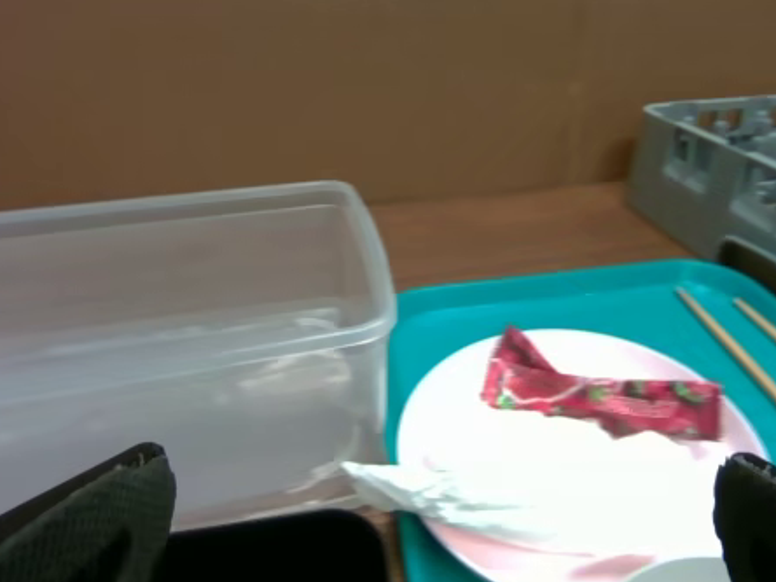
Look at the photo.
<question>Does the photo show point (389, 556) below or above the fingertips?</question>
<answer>In the photo, point (389, 556) is below the fingertips.</answer>
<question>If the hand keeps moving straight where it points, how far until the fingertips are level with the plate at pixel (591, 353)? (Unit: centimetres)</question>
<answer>23 centimetres forward.</answer>
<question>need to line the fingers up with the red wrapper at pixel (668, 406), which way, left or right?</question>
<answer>Going by the photo, right.</answer>
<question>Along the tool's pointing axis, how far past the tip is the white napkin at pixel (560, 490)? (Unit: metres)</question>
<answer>Roughly 0.14 metres ahead of the tips.</answer>
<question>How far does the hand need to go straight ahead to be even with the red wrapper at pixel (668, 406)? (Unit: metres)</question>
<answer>Estimated 0.16 metres.</answer>
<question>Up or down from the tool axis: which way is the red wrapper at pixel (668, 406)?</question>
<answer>In gripper coordinates, pointing straight at the red wrapper at pixel (668, 406) requires the gripper to move down.</answer>
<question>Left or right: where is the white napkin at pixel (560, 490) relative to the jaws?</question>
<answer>From what I can see, right.</answer>
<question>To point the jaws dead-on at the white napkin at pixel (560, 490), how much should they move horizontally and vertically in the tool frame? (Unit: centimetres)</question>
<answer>Shift 6 centimetres to the right and 15 centimetres down.</answer>
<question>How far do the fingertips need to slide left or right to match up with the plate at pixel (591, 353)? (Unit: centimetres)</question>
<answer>My estimate is 9 centimetres to the right.</answer>
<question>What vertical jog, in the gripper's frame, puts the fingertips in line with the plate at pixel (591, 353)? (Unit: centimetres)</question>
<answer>The TCP, moving up or down in the gripper's frame to center on the plate at pixel (591, 353), needs to go 13 centimetres down.</answer>
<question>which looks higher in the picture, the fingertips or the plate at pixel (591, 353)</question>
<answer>The plate at pixel (591, 353) is higher in the picture.</answer>
